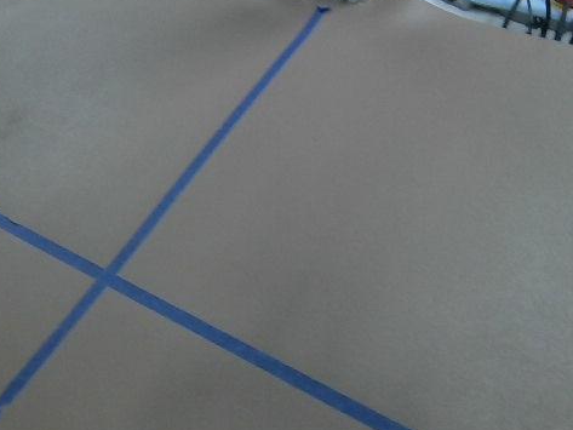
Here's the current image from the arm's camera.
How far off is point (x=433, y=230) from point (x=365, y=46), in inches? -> About 8.5 in.
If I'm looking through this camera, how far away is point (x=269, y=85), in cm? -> About 50.4 cm.
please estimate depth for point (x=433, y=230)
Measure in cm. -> About 40.4 cm.
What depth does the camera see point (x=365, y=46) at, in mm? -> About 534 mm.
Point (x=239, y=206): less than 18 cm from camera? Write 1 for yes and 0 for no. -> 0
